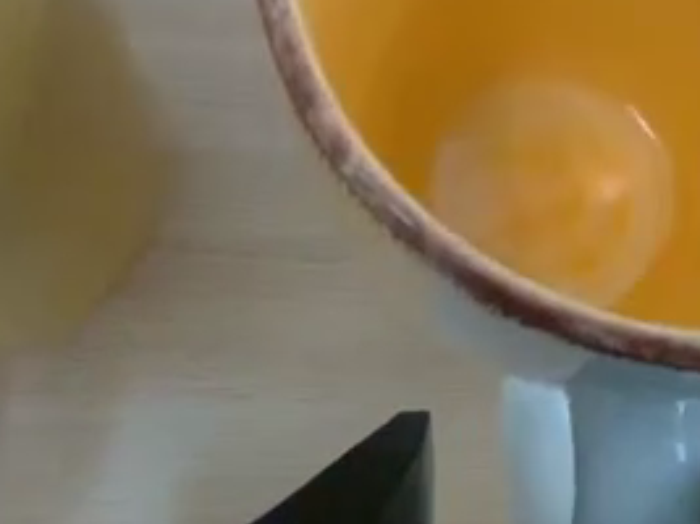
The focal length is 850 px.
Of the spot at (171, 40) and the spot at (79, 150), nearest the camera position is the spot at (79, 150).
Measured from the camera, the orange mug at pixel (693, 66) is 110 millimeters away.
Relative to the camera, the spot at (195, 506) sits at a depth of 163 millimeters.
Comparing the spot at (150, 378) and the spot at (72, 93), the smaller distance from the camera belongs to the spot at (72, 93).
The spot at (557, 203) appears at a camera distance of 126 millimeters.
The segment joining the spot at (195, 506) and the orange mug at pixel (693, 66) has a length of 117 millimeters.
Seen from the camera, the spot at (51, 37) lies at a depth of 108 millimeters.
